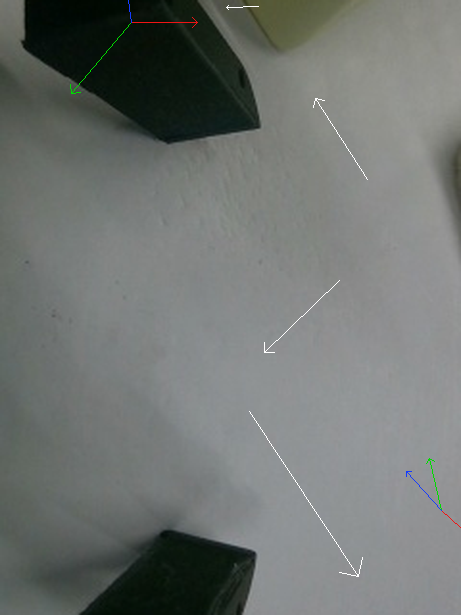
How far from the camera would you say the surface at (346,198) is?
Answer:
It's 119 mm away.
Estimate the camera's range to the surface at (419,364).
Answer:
Around 133 mm.
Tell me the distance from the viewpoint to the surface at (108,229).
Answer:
It's 93 mm away.
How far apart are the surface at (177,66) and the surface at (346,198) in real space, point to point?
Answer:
Estimated: 68 mm.
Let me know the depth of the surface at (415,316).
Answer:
It's roughly 131 mm from the lens.
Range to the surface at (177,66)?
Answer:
The surface at (177,66) sits about 66 mm away.
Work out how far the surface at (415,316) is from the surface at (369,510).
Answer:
About 61 mm, straight-line.
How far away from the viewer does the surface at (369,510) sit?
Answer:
The camera is 126 mm from the surface at (369,510).
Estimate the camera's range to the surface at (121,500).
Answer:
I'd estimate 95 mm.
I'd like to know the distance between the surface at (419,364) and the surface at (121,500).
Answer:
Roughly 97 mm in a straight line.
